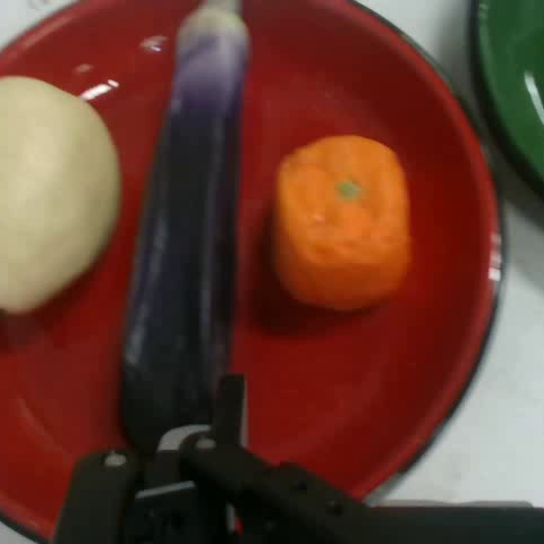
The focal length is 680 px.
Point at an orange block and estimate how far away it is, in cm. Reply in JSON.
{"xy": [342, 222], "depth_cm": 23.6}
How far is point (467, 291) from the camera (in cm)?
25.9
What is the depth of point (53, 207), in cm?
24.9
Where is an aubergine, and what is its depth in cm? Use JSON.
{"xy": [184, 251], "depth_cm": 25.2}
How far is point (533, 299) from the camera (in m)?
0.275
